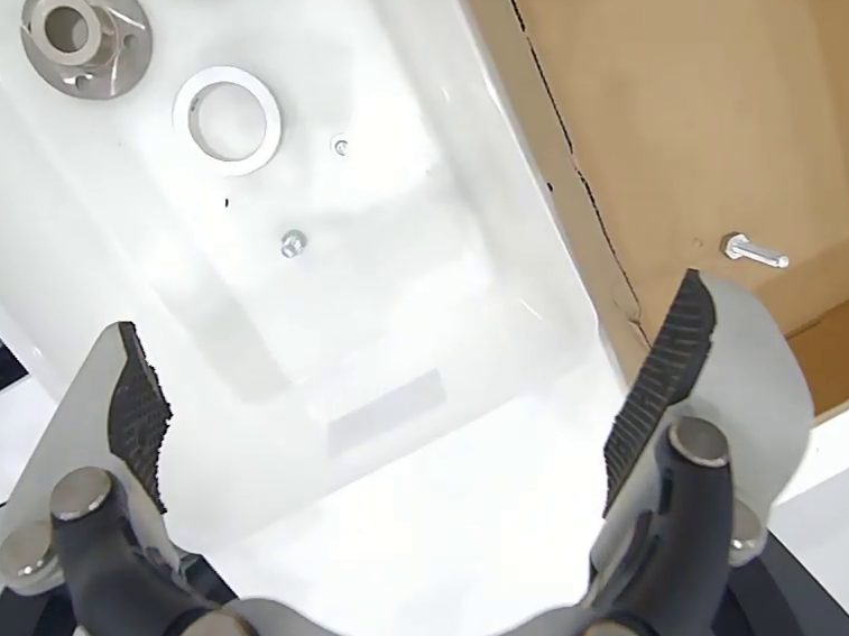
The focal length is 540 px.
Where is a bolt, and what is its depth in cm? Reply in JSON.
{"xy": [753, 252], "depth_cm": 29.3}
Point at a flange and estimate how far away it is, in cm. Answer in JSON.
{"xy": [116, 47], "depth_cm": 23.9}
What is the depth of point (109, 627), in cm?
6.3
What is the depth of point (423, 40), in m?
0.260
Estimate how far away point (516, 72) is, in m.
0.237
